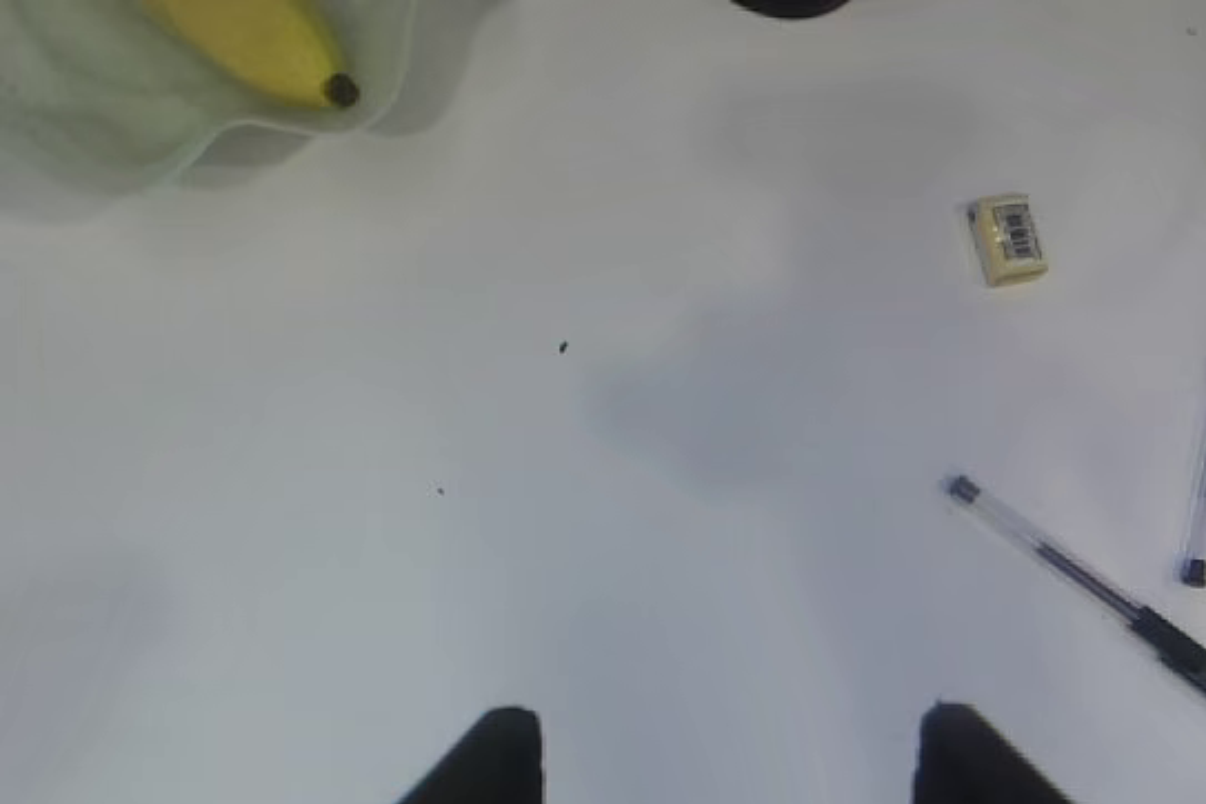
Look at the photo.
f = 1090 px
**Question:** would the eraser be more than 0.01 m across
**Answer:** yes

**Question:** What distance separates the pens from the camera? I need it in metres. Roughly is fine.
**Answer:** around 0.40 m

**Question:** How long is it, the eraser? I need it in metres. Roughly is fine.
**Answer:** around 0.04 m

